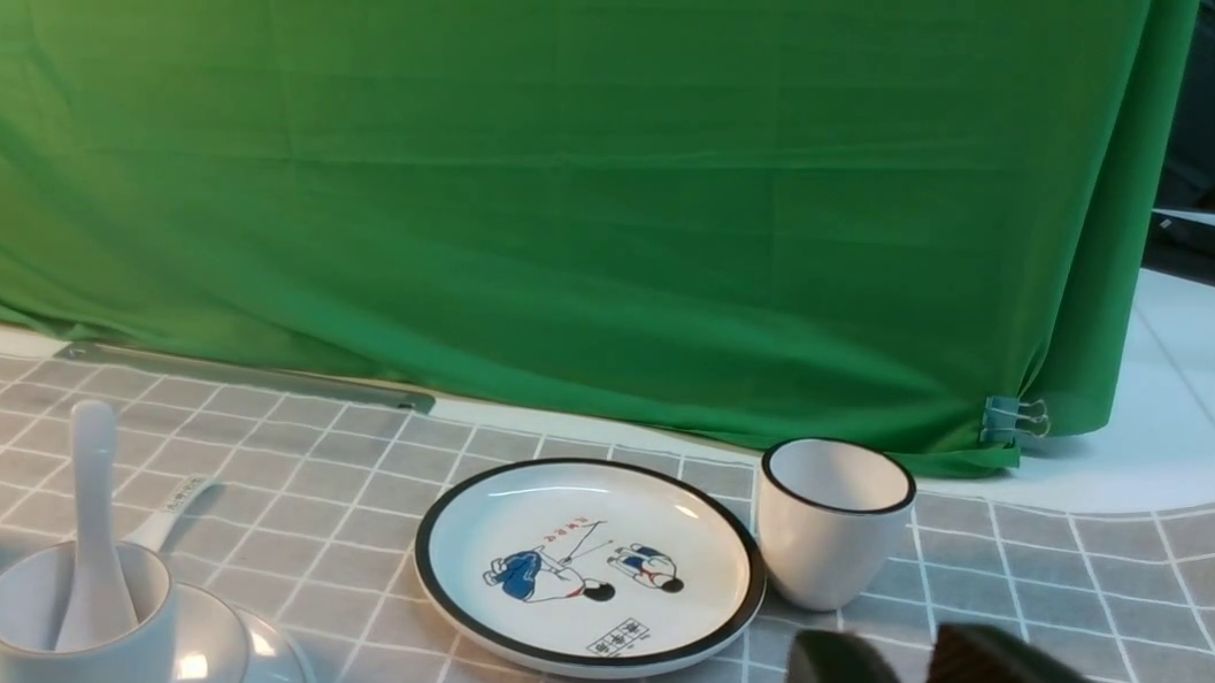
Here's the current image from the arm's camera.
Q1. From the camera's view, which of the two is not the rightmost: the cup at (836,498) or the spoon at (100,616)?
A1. the spoon

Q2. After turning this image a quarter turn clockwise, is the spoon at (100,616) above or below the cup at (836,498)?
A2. above

